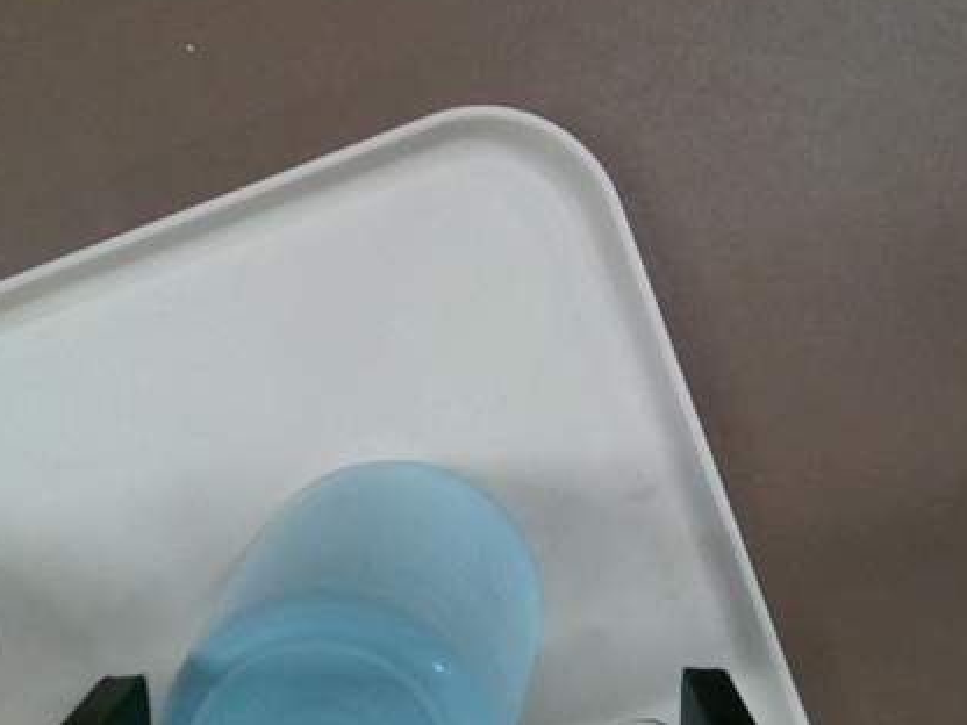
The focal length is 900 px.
- How big is the sideways gap from the hand to the light blue cup, and which way (centimeters)?
= left by 1
- From what the wrist cam shows, up or down to be dead-on the tray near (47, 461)?
= up
- How much more forward travel do the fingers need to be level with the tray (centimeters)? Digits only.
= 6
